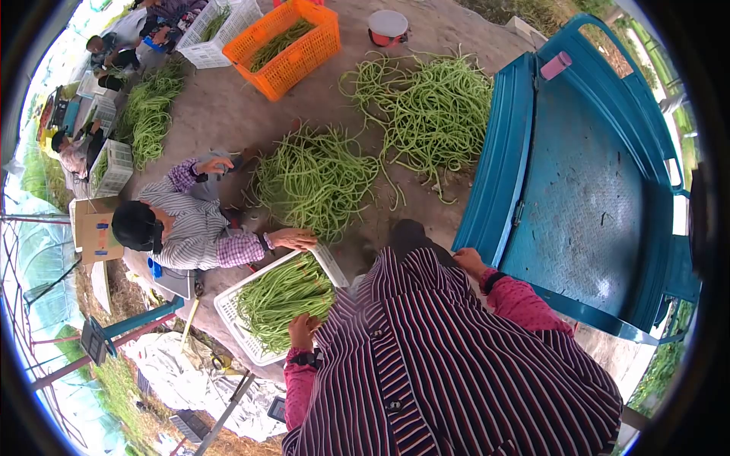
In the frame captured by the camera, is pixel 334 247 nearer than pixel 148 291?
Yes

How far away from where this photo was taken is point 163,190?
2.488ft

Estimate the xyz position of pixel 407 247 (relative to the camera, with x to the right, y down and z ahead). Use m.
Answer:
(0.172, 0.076, 0.695)

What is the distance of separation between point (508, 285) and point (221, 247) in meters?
0.91

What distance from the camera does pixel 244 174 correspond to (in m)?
1.27

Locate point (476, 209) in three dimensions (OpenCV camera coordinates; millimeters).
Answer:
(523, -53, 878)

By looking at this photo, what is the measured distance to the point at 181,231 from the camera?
0.76 m

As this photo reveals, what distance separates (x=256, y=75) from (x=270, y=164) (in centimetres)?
49.1

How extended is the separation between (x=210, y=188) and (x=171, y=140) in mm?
856

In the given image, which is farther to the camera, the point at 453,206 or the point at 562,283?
the point at 453,206

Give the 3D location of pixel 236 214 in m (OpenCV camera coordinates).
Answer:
(-0.677, -0.048, 1.265)

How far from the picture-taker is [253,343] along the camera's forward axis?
1044 millimetres

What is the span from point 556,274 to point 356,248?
0.98 meters

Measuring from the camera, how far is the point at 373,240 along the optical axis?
1221mm

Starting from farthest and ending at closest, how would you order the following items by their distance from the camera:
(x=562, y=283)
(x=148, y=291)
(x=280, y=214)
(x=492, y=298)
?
(x=148, y=291)
(x=280, y=214)
(x=562, y=283)
(x=492, y=298)

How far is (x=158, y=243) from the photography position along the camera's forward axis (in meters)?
0.52

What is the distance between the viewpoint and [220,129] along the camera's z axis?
1298 millimetres

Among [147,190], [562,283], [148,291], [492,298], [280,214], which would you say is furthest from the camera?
[148,291]

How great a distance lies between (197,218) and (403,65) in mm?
1415

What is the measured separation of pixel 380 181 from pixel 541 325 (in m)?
1.09

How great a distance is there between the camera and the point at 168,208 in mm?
747

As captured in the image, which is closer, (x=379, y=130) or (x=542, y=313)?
(x=542, y=313)

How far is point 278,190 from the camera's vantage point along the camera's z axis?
1138 mm
